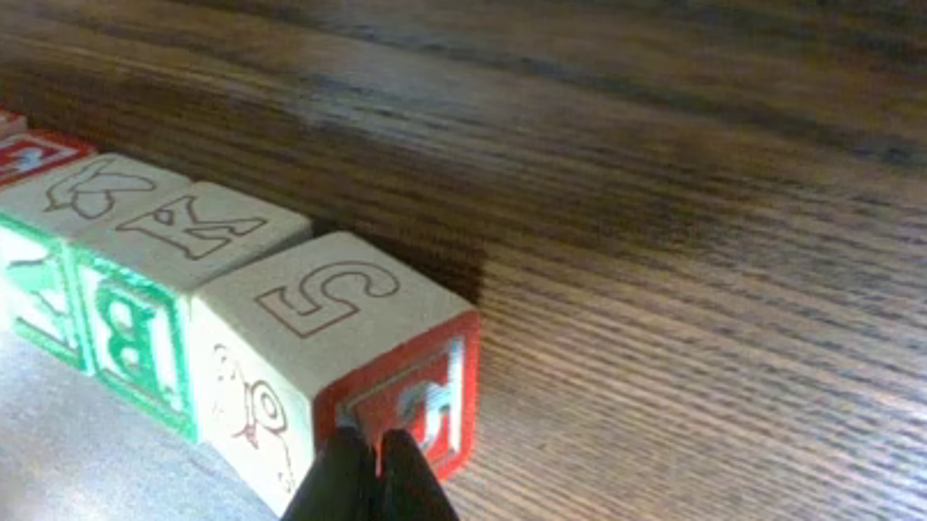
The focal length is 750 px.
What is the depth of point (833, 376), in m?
0.087
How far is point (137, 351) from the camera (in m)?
0.122
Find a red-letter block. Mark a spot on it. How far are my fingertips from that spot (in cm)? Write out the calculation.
Where the fingertips would meet: pixel (365, 465), depth ≈ 9.5 cm
Red-letter block: pixel (335, 342), depth ≈ 9.8 cm
Ahead = object depth - fingertip depth = 9.8 - 9.5 = 0.3 cm
Right of the fingertips ≈ -0.4 cm
Down from the fingertips ≈ -1.5 cm
Distance = sqrt(ahead^2 + right^2 + down^2) = sqrt(0.3^2 + (-0.4)^2 + (-1.5)^2) = 1.6 cm
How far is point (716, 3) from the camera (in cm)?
8.1
